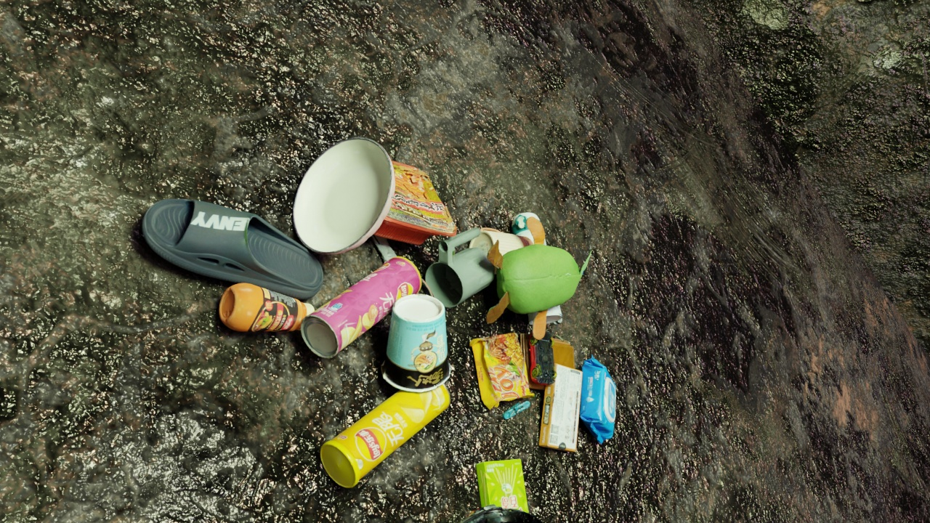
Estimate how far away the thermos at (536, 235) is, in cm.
133.5
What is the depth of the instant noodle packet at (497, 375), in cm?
119.8
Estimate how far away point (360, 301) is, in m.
0.971
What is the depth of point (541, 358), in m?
1.224
